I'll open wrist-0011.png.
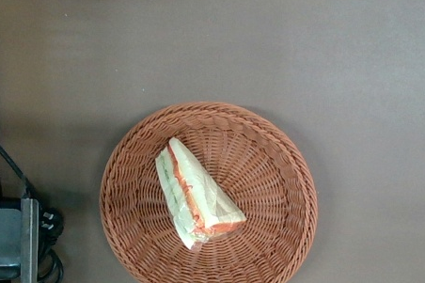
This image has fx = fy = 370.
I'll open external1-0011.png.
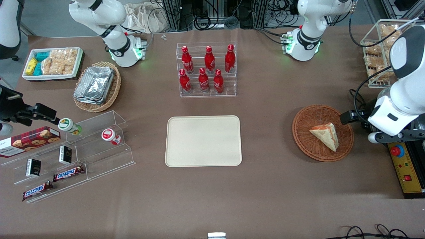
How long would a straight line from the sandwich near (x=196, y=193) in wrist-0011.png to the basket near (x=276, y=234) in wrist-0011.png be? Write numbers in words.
Sixteen centimetres.
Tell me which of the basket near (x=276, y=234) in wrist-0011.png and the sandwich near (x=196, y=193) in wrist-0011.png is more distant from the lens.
The basket.
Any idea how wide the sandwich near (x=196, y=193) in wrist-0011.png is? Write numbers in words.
Seven centimetres.
